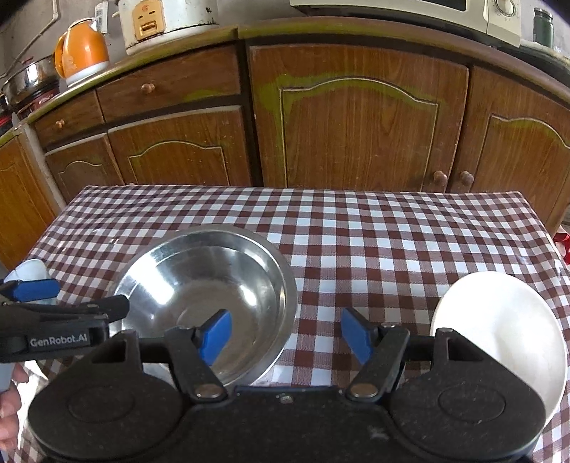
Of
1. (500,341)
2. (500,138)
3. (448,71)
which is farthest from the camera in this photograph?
(500,138)

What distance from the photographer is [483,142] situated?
0.35m

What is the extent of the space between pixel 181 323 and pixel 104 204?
330 millimetres

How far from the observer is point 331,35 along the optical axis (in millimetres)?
301

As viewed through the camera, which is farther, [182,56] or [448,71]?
[182,56]

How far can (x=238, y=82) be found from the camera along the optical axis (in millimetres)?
398

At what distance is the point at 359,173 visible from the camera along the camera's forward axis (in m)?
0.46

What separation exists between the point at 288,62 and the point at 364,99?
13.8 centimetres

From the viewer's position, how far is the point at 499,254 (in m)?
0.25

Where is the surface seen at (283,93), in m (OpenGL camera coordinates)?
(-0.005, 0.261, -0.389)

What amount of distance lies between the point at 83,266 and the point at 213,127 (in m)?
0.35

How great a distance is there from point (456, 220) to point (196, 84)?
0.49 m

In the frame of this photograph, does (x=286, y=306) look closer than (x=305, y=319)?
Yes

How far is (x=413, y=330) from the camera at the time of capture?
209 millimetres

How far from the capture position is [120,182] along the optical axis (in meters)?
0.60

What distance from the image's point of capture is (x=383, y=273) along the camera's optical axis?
254mm

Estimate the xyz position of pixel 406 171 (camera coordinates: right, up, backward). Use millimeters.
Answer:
(220, 143, -434)

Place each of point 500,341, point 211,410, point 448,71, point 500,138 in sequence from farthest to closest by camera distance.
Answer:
point 500,138, point 448,71, point 500,341, point 211,410

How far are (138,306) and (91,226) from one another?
24.7cm

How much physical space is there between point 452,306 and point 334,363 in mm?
105

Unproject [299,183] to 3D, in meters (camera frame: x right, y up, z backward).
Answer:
(0.026, 0.128, -0.506)

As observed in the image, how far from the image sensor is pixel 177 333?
0.283 ft

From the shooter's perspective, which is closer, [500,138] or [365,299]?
[365,299]
